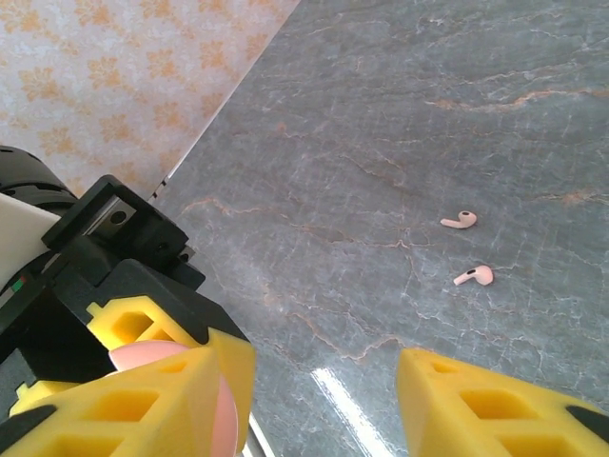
Looking at the spot at <563, 240> and the spot at <247, 120>, what sits nearer the lens is the spot at <563, 240>.
Between the spot at <164, 341> and the spot at <563, 368>, the lens is nearest to the spot at <164, 341>.
The spot at <124, 180> is more remote from the camera than the spot at <43, 185> by 53.8 cm.
The Euclidean distance from the spot at <69, 85> to the spot at <164, 341> measures 64.9 cm.
From the look of it, the spot at <69, 85> is 59.6 cm from the camera.
The 3D distance between the spot at <563, 240> and the spot at <563, 368> comes to 9.9 cm.
